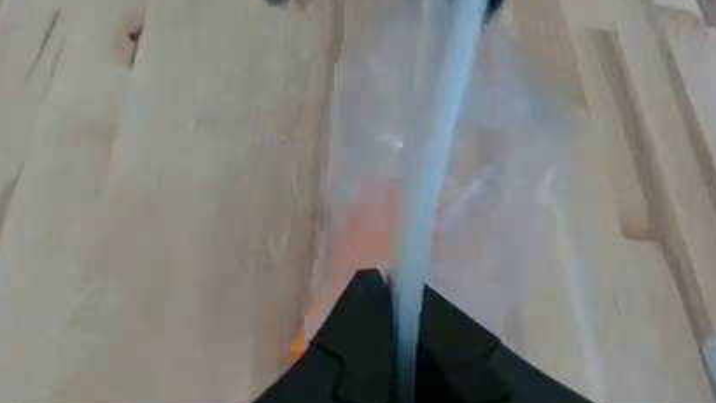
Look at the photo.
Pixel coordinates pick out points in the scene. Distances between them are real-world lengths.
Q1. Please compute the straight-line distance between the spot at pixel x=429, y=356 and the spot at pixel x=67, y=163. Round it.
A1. It comes to 11 inches.

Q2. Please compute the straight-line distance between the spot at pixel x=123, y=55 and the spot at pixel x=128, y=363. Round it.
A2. It comes to 8 inches.

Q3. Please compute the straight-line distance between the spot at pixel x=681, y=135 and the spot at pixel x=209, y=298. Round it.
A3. It comes to 13 inches.

